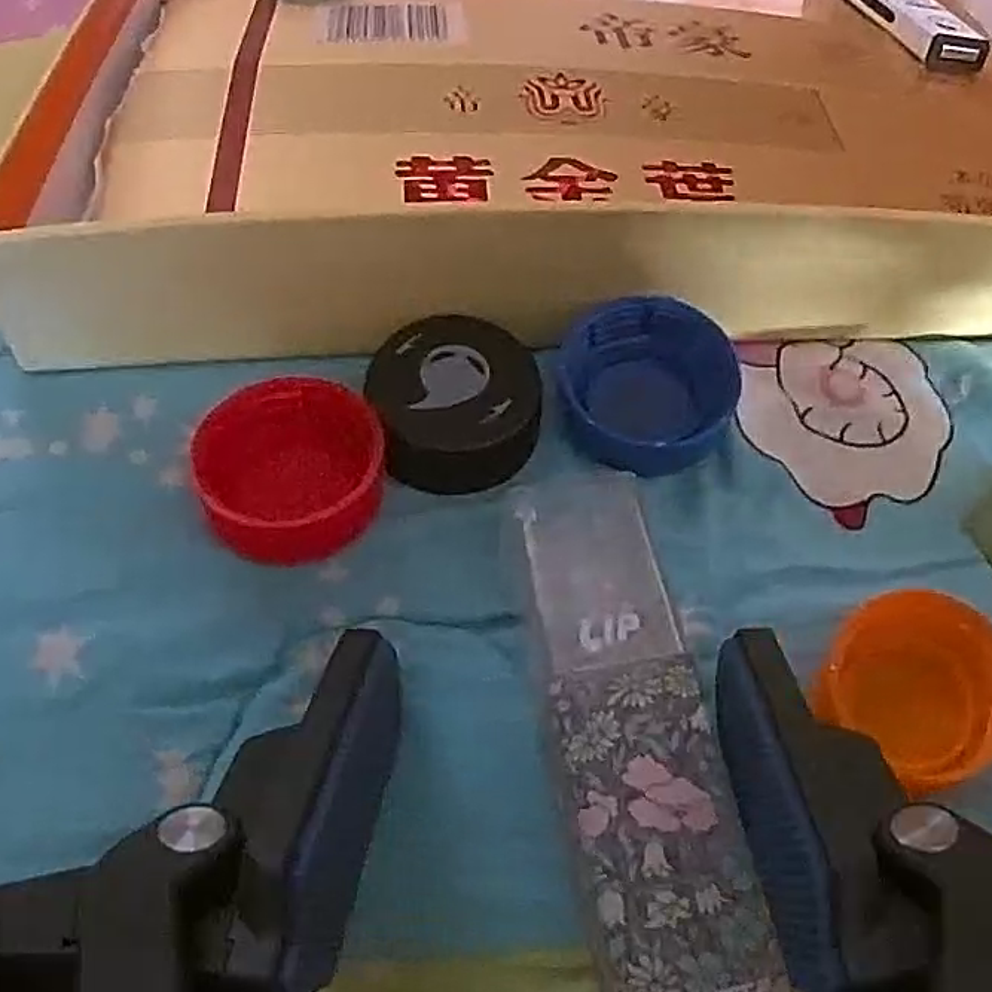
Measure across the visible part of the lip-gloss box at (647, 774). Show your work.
Physical span ≈ 2.0 cm
Edges: (557, 798), (718, 757)
Apparent span = sqrt((718 - 557)^2 + (798 - 757)^2) = 166 px
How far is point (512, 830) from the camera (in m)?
0.11
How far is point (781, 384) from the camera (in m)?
0.17
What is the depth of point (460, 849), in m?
0.11
